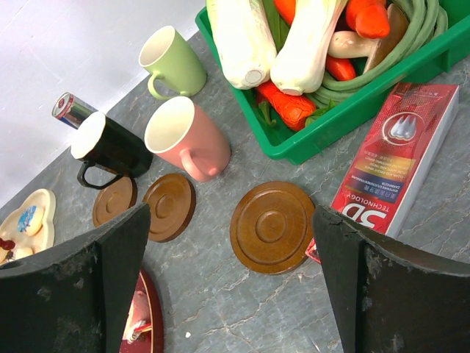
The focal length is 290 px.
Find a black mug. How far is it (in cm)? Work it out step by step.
Position in the image: (103, 145)
Opposite edges: (74, 137), (134, 177)
Size in pixels = sqrt((134 - 74)^2 + (177 - 137)^2) = 72 px
Physical size ≈ 11.5 cm
Distance = focal length * physical size / size in pixels = 290 * 11.5 / 72 = 46.3 cm
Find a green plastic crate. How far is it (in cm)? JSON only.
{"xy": [311, 140], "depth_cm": 29.8}
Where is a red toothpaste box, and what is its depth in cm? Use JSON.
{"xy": [387, 172], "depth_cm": 25.7}
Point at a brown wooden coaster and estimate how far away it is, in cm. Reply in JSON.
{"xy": [170, 196], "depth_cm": 44.6}
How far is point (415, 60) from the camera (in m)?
0.26
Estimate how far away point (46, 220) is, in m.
0.62
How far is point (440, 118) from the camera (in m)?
0.25
